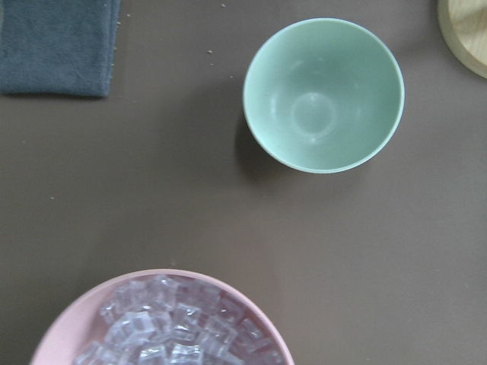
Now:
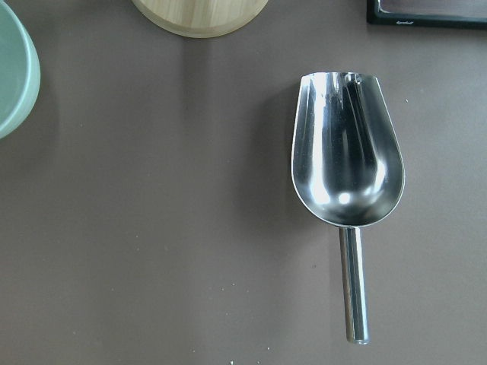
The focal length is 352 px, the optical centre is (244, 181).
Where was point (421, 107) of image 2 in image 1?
out of view
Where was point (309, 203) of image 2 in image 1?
out of view
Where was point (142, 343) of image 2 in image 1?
out of view
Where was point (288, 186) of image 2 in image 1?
out of view
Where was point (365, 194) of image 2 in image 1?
out of view
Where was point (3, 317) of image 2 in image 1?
[303, 333]
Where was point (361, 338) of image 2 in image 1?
out of view
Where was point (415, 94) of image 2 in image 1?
out of view
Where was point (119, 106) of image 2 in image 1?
[429, 142]
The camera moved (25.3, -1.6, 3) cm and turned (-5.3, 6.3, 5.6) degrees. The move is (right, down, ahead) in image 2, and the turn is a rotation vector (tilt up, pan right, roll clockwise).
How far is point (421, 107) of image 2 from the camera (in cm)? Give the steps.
In image 1: out of view, so can't triangulate
Estimated depth ~ 34.2 cm
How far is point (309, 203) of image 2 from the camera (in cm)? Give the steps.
In image 1: out of view, so can't triangulate
Estimated depth ~ 29.7 cm
